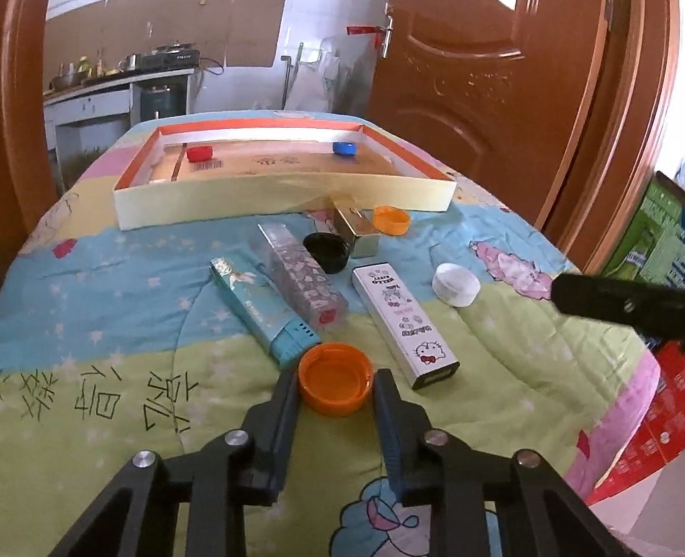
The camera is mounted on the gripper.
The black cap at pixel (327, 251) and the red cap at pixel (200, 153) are nine inches apart.
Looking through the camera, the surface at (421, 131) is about thirty-four inches away.
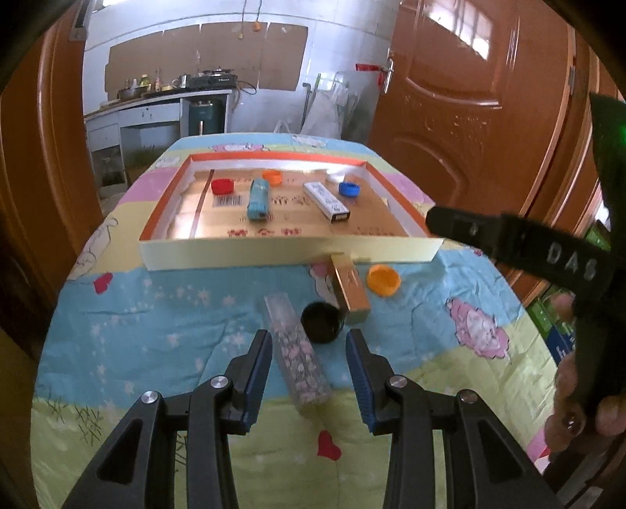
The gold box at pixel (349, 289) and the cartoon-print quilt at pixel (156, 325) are six inches apart.
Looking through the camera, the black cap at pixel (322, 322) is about seven inches away.
